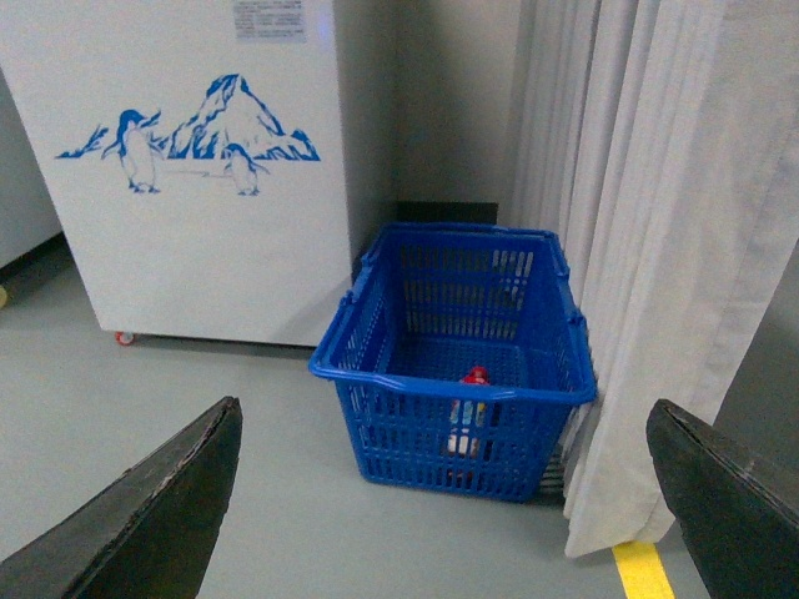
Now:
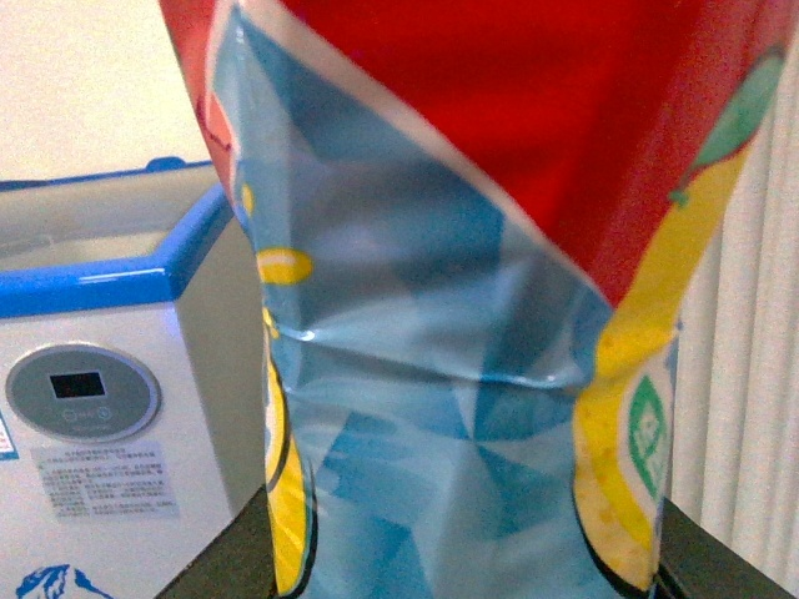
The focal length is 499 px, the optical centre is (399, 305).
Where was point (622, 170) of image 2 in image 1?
out of view
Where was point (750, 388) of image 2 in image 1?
out of view
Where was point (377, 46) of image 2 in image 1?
out of view
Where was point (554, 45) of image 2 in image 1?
out of view
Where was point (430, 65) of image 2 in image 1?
out of view
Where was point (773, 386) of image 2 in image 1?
out of view
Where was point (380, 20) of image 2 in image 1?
out of view
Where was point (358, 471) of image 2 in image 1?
out of view
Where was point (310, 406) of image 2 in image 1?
out of view
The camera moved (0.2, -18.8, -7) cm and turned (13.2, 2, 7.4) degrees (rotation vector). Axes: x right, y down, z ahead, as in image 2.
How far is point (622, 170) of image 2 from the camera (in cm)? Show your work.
Match in image 1: out of view, so can't triangulate
Estimated depth ≈ 5.7 cm
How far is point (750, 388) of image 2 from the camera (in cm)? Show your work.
Match in image 1: out of view, so can't triangulate
Estimated depth ≈ 45.8 cm
